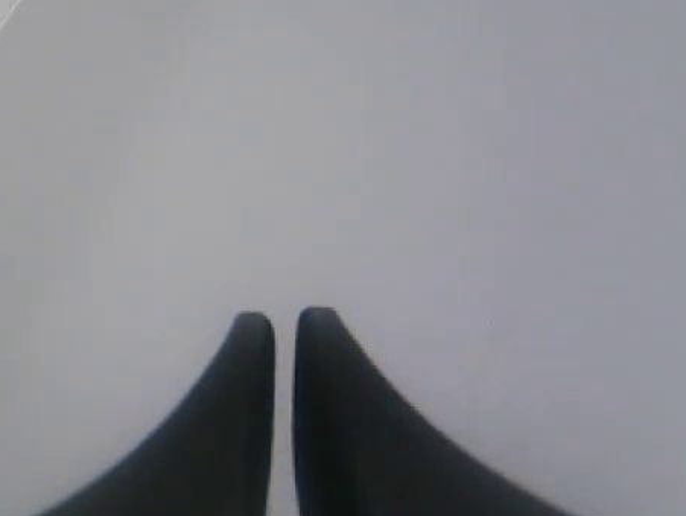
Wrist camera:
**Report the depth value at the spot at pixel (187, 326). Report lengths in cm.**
approximately 36.4 cm

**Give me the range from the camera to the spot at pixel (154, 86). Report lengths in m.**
approximately 0.423 m

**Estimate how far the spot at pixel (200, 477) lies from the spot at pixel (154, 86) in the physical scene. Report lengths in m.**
approximately 0.385 m

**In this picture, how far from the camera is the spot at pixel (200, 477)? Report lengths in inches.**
approximately 2.8 in

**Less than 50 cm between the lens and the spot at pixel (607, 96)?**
yes

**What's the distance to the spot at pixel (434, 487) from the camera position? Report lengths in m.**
approximately 0.070 m

